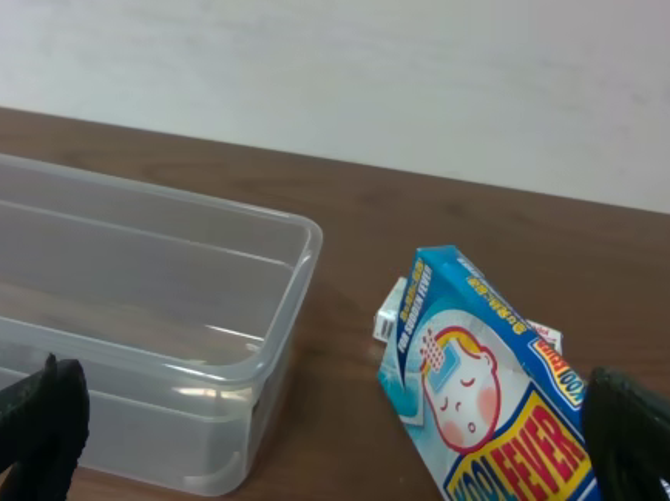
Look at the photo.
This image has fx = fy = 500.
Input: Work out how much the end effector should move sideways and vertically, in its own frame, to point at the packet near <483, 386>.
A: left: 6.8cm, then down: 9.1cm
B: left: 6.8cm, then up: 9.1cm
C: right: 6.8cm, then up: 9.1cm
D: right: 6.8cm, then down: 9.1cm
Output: D
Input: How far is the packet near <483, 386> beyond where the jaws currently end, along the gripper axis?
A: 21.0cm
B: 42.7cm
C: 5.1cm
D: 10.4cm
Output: D
